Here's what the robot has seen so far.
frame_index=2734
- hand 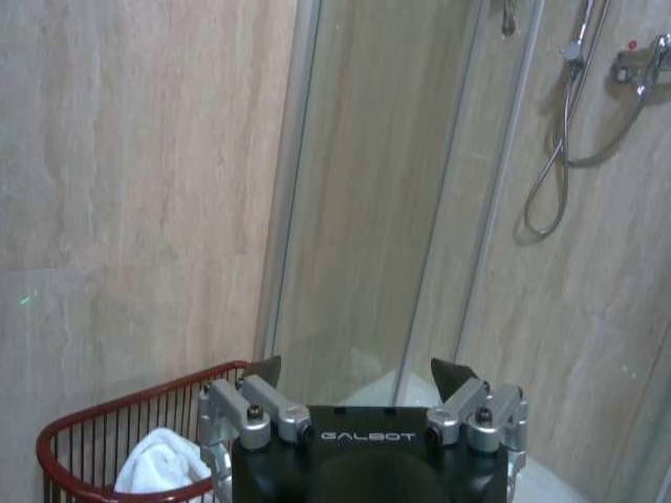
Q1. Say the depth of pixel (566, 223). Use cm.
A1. 111.9 cm

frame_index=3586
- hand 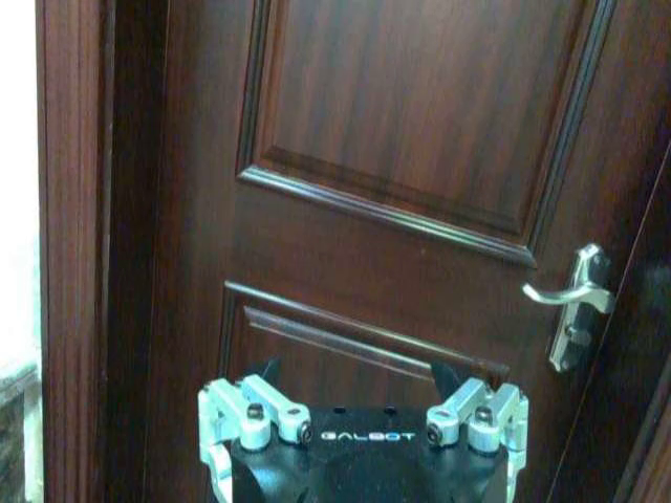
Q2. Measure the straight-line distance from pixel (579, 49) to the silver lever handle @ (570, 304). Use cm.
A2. 24.8 cm

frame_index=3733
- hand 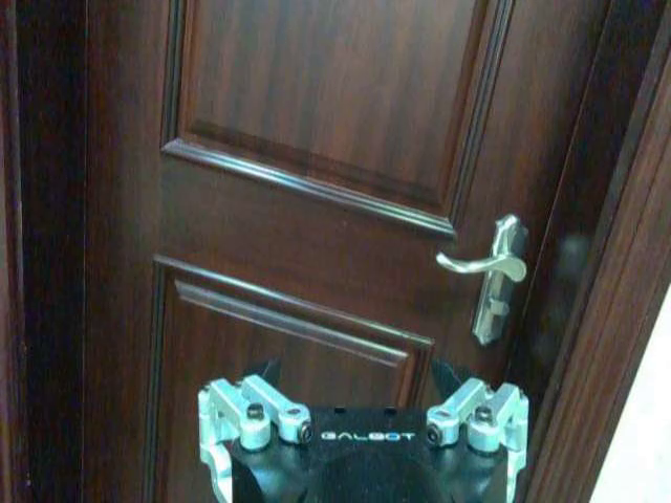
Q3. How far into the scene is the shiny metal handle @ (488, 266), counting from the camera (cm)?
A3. 44.1 cm

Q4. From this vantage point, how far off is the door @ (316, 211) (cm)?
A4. 49.2 cm

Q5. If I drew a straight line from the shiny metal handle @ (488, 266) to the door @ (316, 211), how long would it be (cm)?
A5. 23.8 cm

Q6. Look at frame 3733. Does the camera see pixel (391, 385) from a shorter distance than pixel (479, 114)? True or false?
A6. false

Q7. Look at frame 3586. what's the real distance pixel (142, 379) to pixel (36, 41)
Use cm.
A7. 35.9 cm

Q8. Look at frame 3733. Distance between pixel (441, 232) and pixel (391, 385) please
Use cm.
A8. 19.2 cm

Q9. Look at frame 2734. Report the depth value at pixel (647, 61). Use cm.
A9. 97.5 cm

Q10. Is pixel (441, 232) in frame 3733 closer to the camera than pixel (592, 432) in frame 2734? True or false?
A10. true

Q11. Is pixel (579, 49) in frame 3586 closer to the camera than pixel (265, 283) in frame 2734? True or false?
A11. true

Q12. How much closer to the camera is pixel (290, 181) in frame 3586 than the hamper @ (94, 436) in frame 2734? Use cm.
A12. 12.4 cm

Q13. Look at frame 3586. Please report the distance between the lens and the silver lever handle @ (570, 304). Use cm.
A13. 47.0 cm

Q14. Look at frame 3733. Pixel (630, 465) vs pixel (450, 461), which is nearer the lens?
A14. pixel (450, 461)

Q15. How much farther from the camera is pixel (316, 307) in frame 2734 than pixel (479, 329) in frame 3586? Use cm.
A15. 31.5 cm

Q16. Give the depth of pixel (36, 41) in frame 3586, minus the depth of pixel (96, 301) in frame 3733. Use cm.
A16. -16.5 cm

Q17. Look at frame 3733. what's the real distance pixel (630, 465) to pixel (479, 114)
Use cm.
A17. 37.7 cm

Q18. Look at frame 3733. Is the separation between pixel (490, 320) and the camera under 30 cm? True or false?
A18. false

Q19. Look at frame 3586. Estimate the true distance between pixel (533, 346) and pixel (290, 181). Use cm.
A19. 39.2 cm

